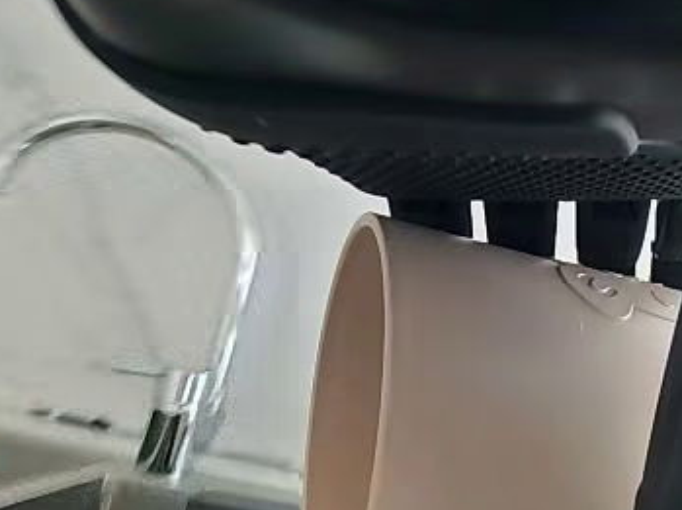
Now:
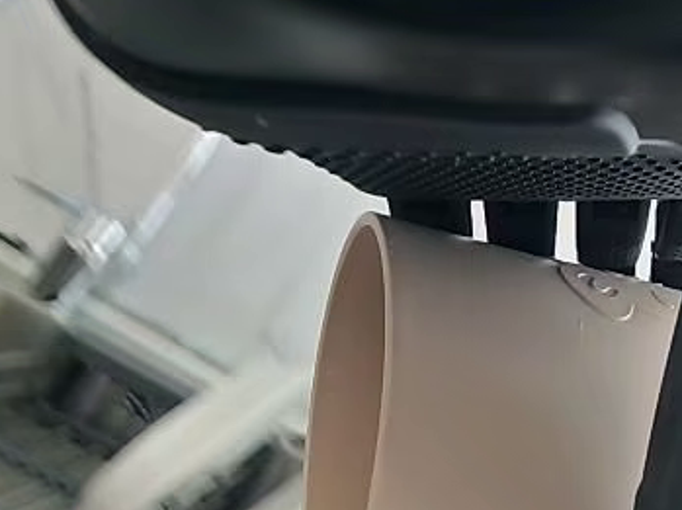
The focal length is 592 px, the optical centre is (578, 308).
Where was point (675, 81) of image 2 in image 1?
on the gripper
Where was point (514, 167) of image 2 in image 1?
on the gripper
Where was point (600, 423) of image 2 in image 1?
moved
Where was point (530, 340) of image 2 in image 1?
moved
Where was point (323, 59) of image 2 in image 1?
on the gripper
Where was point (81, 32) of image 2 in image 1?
on the gripper
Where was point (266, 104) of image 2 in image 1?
on the gripper
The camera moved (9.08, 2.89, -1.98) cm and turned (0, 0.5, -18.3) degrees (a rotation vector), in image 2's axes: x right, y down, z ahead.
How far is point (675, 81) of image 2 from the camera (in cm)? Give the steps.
Match in image 1: it moves with the camera, so can't triangulate
Estimated depth: about 5.2 cm
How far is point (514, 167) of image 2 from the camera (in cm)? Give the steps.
Match in image 1: it moves with the camera, so can't triangulate
Estimated depth: about 9.4 cm
